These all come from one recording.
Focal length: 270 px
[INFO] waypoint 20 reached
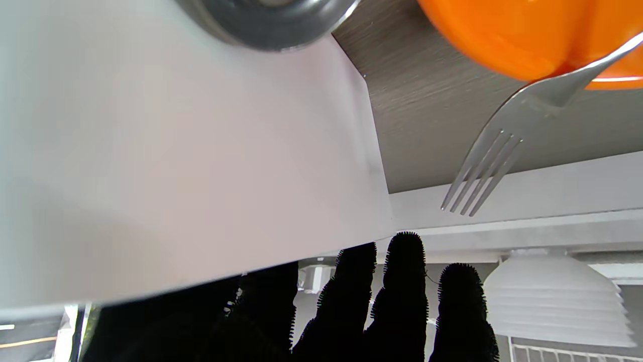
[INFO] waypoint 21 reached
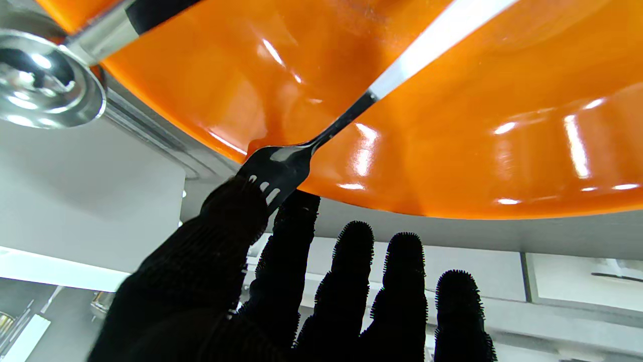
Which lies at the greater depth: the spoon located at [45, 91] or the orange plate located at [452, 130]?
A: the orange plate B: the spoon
A

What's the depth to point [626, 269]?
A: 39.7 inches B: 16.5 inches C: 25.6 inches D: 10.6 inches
D

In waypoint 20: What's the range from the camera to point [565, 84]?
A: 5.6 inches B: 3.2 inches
B

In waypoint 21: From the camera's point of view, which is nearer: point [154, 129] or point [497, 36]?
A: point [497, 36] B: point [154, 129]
A

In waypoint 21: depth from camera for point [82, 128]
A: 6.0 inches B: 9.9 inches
A

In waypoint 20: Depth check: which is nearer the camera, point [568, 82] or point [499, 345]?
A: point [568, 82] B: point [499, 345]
A

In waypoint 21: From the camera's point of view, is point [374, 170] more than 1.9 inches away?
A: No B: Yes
B

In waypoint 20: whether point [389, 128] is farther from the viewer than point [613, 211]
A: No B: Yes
A

